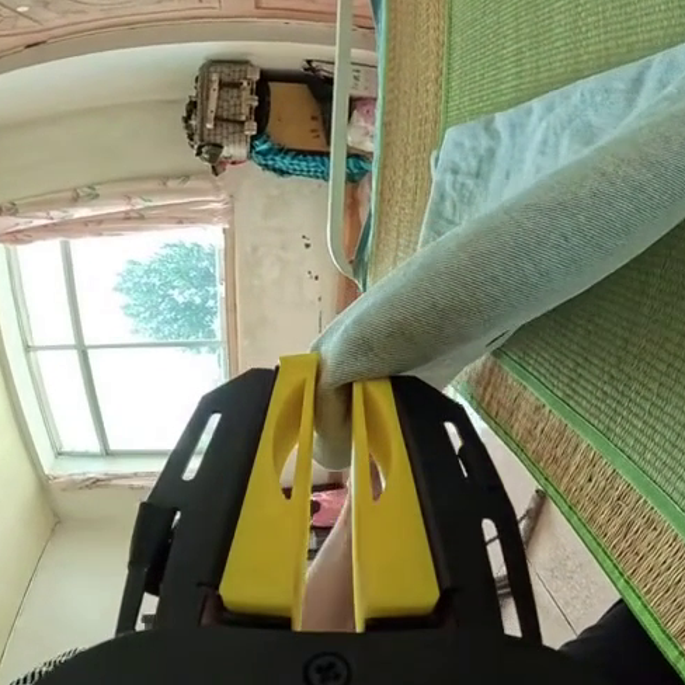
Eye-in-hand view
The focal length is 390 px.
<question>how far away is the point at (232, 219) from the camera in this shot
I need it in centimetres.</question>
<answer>It's roughly 277 cm from the lens.</answer>
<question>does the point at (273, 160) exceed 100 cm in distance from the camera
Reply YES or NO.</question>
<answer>YES</answer>
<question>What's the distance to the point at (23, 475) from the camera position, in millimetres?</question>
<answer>2912 mm.</answer>
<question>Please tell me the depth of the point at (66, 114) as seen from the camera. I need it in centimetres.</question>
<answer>Approximately 220 cm.</answer>
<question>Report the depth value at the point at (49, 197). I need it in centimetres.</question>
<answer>239 cm.</answer>
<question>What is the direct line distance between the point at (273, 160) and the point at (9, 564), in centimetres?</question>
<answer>Looks like 406 cm.</answer>
